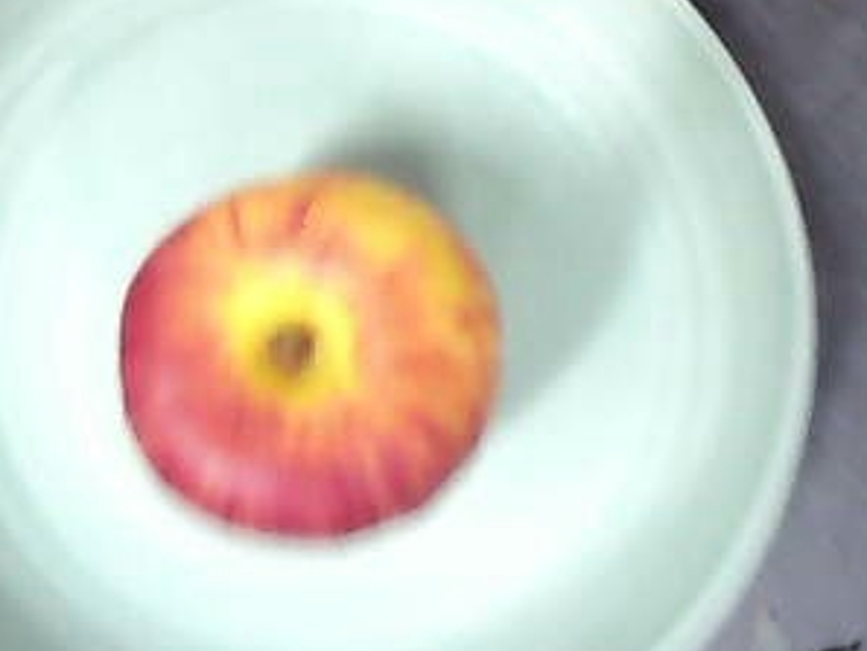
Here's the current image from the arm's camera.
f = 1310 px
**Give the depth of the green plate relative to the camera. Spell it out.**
Twenty-eight centimetres

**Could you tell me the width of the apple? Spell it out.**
Seven centimetres

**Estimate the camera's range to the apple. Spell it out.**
Twenty-two centimetres

